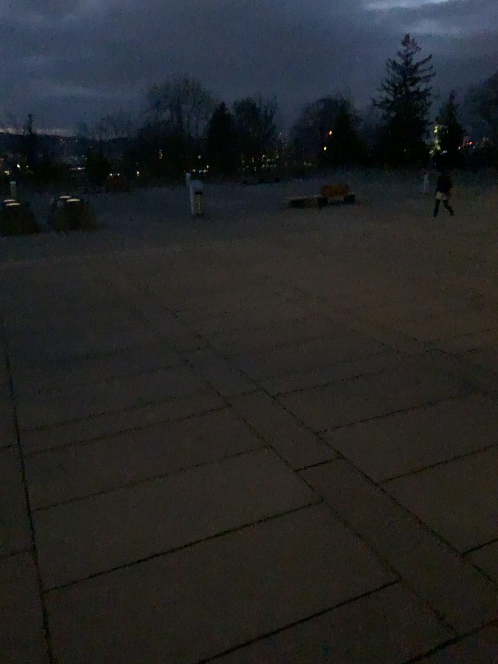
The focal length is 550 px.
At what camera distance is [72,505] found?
343 cm

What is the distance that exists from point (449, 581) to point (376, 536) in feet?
1.46

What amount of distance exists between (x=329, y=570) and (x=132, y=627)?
1.01 m

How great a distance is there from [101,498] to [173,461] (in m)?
0.59

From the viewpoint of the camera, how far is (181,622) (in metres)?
2.60

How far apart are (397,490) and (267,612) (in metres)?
1.26

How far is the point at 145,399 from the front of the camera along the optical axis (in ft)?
16.1

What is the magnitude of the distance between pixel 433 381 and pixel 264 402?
152cm

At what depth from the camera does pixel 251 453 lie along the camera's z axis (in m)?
3.99

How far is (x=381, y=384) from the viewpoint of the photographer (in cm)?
494

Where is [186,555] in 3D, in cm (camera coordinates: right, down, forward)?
(-33, 125, 300)

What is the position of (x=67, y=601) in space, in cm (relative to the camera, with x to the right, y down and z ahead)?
(-89, 136, 271)

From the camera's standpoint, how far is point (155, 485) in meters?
3.63

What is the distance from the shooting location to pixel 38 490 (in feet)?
11.8

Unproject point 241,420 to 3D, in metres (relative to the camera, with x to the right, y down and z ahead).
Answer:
(-0.05, 0.78, 4.49)

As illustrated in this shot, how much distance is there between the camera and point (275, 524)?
3227mm

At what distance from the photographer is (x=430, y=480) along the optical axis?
359 cm
